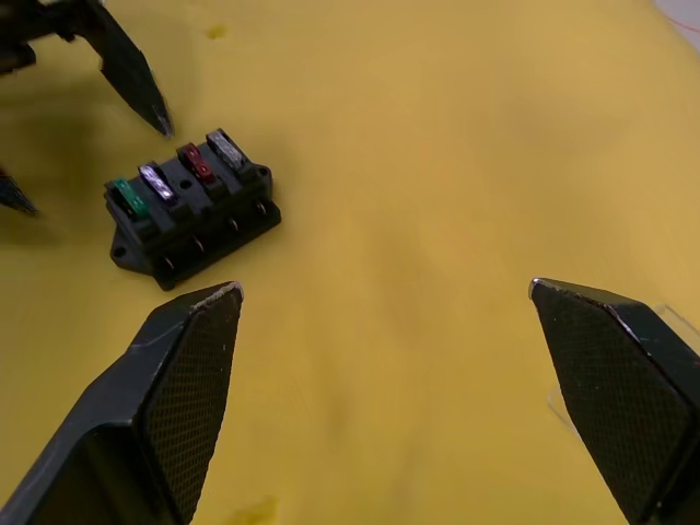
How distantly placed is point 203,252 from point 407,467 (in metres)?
0.125

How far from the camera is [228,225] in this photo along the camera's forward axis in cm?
20.1

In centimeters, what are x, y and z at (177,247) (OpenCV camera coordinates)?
(-7.7, -0.5, 19.1)

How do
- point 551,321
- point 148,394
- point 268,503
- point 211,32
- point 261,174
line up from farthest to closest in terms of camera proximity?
1. point 211,32
2. point 261,174
3. point 268,503
4. point 551,321
5. point 148,394

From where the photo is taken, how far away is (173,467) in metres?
0.064

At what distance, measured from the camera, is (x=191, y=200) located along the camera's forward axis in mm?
187

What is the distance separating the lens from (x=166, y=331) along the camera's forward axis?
0.070m

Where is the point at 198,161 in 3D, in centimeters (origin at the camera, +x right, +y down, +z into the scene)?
(-6.7, -4.3, 19.0)

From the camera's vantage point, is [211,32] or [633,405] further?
[211,32]

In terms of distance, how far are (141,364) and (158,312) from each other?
14 mm

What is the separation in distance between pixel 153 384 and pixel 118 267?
0.163 meters

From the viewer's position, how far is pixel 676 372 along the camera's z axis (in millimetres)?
61

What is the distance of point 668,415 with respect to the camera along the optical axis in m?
0.059

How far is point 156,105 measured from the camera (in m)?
0.223

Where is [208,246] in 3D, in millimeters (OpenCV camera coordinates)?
(-66, -6, 198)

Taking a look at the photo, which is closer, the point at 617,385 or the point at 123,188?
the point at 617,385

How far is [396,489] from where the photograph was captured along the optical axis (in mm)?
152

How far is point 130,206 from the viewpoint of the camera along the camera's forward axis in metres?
0.179

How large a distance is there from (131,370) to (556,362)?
84mm

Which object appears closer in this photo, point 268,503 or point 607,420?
point 607,420

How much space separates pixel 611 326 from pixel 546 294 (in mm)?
26

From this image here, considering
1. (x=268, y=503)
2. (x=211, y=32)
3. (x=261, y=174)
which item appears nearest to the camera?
(x=268, y=503)
